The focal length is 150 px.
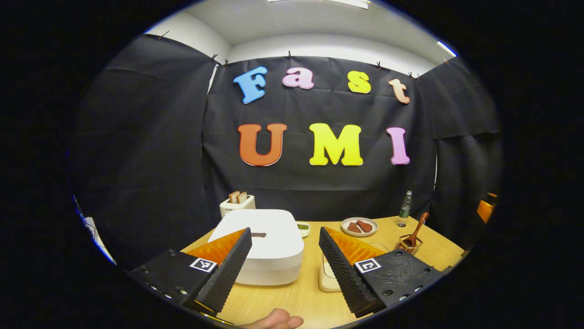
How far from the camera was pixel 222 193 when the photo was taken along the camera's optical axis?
0.910 meters

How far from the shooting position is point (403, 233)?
0.493 meters

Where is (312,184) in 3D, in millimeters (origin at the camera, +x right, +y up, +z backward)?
(132, -128, -891)

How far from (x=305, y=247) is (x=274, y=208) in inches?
16.84

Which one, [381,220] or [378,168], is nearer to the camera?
[381,220]

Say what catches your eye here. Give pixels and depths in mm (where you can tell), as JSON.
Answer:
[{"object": "toaster", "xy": [236, 204], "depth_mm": 597}, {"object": "dark button", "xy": [258, 235]}, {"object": "white rice cooker", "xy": [273, 255], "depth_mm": 224}, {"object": "wire chopstick holder", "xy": [407, 245]}, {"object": "small dish", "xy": [303, 227], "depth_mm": 684}, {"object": "pale dish", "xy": [326, 279]}]

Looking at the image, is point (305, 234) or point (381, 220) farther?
point (381, 220)

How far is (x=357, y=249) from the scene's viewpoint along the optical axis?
0.087 m

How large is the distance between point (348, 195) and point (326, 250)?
2.748ft

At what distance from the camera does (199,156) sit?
0.852m

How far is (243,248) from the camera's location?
0.106m

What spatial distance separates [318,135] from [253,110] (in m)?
0.484

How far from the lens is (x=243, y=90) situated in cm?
90.7

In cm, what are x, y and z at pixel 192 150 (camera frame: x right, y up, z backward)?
(-65.5, 11.8, -80.2)

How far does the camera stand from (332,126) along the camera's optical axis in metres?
0.896

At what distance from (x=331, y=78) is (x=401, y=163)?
34.40 inches

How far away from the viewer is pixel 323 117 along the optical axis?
35.35 inches

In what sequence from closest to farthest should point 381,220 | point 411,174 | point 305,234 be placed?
point 305,234 → point 381,220 → point 411,174
